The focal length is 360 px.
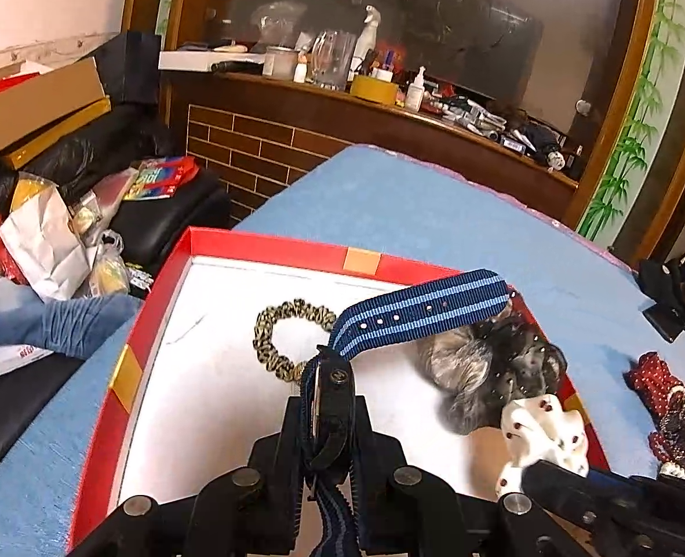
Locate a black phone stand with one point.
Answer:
(669, 298)

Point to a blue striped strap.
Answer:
(423, 307)

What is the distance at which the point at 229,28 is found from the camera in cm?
94.7

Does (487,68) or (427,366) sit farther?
(487,68)

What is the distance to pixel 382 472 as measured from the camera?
7.8 cm

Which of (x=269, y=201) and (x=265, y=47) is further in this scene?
(x=265, y=47)

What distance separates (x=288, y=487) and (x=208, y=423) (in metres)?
0.09

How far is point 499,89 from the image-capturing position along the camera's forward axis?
77.8 cm

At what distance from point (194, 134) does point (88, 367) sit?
3.258 ft

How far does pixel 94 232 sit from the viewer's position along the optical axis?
690mm

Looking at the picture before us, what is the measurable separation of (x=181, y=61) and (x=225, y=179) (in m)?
0.40

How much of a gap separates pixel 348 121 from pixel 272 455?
81.1 centimetres

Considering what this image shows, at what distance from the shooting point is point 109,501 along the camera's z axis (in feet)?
0.32

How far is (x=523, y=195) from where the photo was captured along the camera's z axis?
757 mm

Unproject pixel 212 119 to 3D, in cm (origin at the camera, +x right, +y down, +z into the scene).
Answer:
(-36.7, -47.0, 91.0)

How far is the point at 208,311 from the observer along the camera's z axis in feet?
0.67

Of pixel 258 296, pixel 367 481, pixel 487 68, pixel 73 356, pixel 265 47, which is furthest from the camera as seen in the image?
pixel 265 47

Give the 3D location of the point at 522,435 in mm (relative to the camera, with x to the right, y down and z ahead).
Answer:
(77, 64, 126)

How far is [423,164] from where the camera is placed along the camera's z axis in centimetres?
64.4

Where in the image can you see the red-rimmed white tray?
(145, 327)
